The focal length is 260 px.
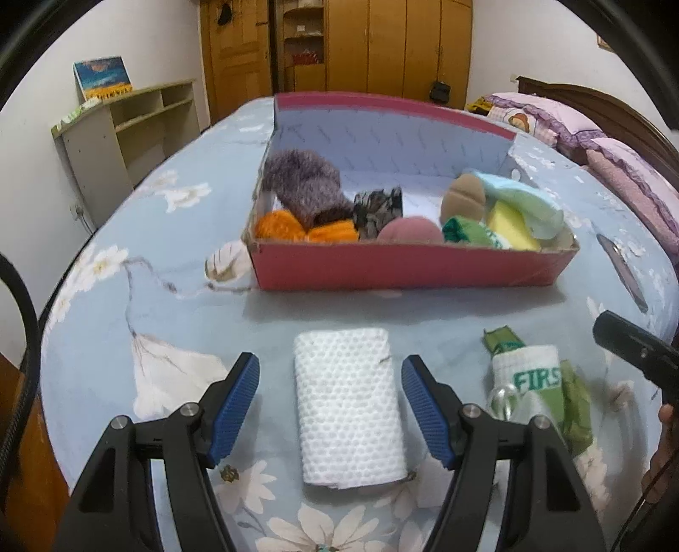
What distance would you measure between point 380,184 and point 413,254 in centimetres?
14.2

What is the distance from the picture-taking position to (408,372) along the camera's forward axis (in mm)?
109

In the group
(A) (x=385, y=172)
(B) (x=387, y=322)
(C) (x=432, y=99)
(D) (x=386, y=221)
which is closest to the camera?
(B) (x=387, y=322)

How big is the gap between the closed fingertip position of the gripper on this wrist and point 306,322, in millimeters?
36

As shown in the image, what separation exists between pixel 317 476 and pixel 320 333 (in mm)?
71

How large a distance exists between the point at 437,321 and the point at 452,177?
217mm

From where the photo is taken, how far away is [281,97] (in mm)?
195

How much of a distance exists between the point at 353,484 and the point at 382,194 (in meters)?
0.179

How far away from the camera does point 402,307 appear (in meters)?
0.167

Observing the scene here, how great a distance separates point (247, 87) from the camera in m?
2.266

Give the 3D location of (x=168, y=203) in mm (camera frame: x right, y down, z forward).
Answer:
(-176, -96, 236)

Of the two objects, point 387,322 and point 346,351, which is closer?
point 346,351

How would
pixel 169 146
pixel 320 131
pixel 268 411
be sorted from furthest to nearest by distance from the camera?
pixel 169 146
pixel 320 131
pixel 268 411

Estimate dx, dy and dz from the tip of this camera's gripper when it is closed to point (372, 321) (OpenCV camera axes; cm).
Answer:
(2.8, -1.5, 3.0)

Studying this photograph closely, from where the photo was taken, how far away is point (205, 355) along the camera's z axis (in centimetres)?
13.8

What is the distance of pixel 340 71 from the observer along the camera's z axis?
1971 mm

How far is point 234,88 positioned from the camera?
89.91 inches

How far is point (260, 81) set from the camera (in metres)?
2.199

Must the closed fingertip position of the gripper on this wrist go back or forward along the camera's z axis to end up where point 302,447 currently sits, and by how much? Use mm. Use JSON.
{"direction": "back", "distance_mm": 30}

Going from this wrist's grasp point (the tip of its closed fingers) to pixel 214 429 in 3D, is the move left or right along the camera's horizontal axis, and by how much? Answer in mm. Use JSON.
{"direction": "left", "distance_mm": 34}

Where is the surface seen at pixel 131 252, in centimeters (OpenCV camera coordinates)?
(-17.8, -3.4, 18.5)

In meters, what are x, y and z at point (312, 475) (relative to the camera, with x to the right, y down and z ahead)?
(-0.006, 0.078, 0.090)

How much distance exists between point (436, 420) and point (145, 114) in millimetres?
1826

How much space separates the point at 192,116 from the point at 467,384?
224.8 cm

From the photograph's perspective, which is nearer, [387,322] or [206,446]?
[206,446]

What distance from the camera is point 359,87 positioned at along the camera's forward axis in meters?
2.107

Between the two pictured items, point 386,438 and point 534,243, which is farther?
point 534,243
